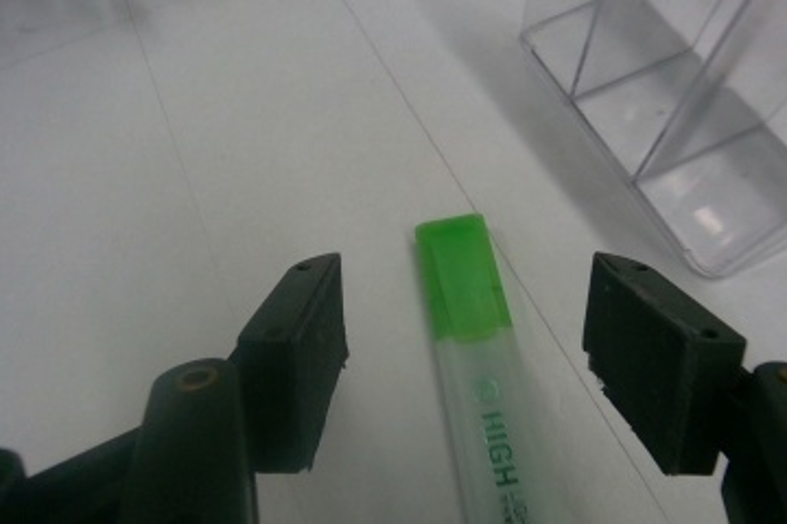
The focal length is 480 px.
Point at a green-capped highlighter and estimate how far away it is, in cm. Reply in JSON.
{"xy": [510, 485], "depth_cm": 12.3}
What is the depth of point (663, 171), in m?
0.168
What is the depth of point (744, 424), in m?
0.064
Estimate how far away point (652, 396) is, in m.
0.077
